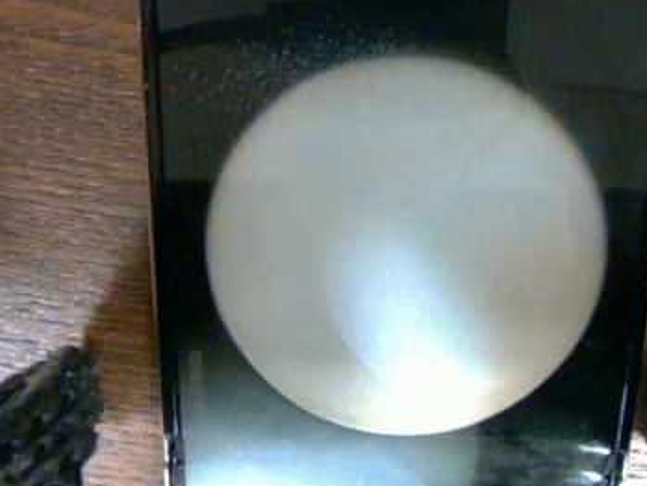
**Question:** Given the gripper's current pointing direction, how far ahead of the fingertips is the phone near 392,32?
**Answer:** 1.1 cm

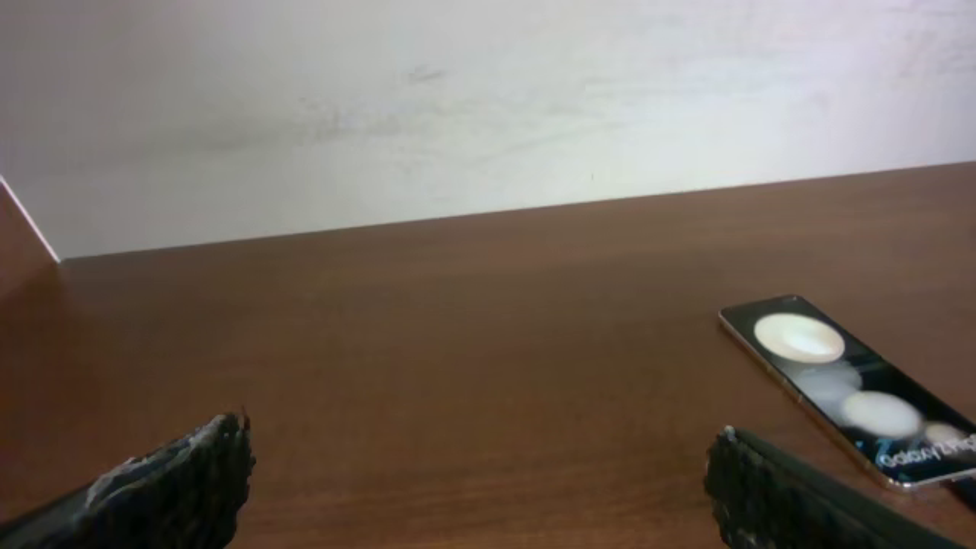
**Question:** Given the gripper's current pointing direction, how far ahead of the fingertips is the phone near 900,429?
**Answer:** 14.4 cm

